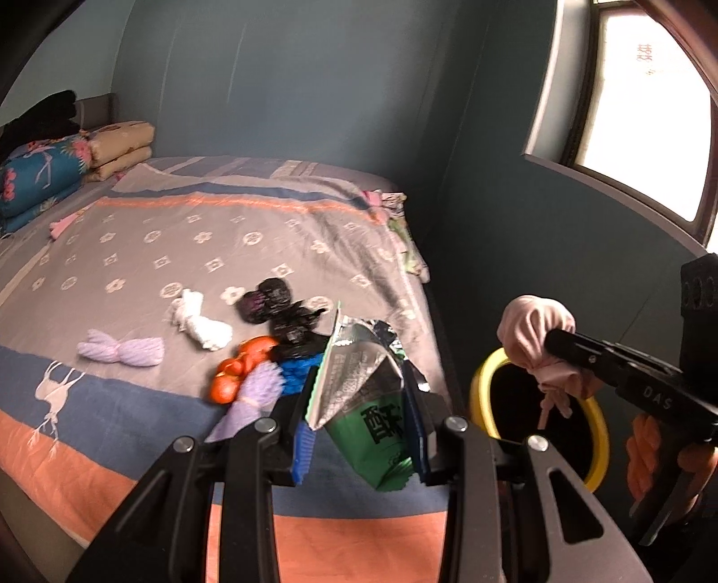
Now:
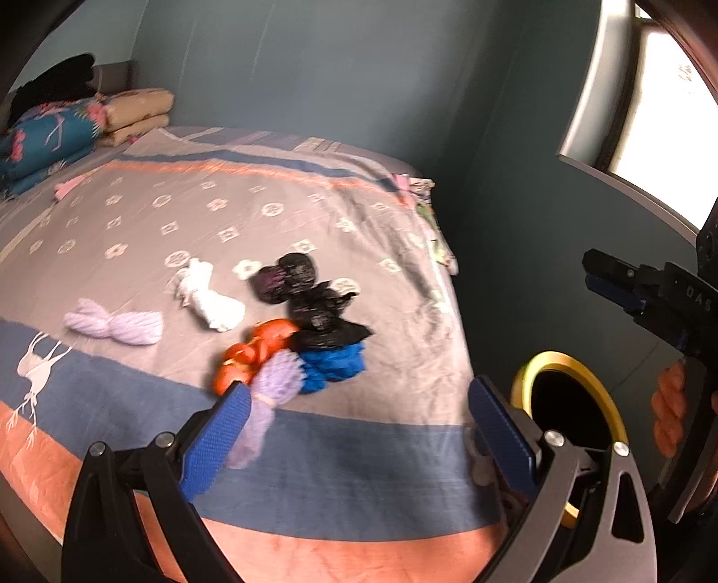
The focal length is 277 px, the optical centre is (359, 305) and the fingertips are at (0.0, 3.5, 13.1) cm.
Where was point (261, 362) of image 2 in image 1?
[247, 372]
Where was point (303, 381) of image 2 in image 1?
[282, 386]
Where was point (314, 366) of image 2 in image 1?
[291, 373]
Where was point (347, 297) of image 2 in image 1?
[318, 313]
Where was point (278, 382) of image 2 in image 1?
[261, 387]
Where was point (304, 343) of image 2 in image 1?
[282, 354]
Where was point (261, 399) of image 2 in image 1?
[248, 402]
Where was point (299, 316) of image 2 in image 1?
[278, 332]
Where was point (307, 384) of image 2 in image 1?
[286, 388]
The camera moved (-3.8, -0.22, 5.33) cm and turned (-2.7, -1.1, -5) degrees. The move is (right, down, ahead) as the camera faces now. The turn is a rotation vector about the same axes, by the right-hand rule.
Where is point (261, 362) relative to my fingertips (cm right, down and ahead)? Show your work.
Same point in image 1: (247, 372)
Lens distortion: too large to triangulate
Depth ≈ 27.3 cm
Right of the camera ≈ -10.2 cm
Down from the camera ≈ 6.0 cm
Offset = (right, down, depth) - fingertips = (-10.2, 6.0, 27.3) - (0.0, 3.5, 13.1) = (-10.2, 2.5, 14.2) cm
Would the fingertips close on that exact spot? no
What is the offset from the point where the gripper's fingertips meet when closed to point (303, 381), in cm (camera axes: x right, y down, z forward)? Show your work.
Same point in image 1: (282, 386)
Lens distortion: too large to triangulate
Depth ≈ 27.8 cm
Right of the camera ≈ -5.9 cm
Down from the camera ≈ 8.0 cm
Offset = (right, down, depth) - fingertips = (-5.9, 8.0, 27.8) - (0.0, 3.5, 13.1) = (-5.9, 4.5, 14.7) cm
Would the fingertips close on that exact spot? no
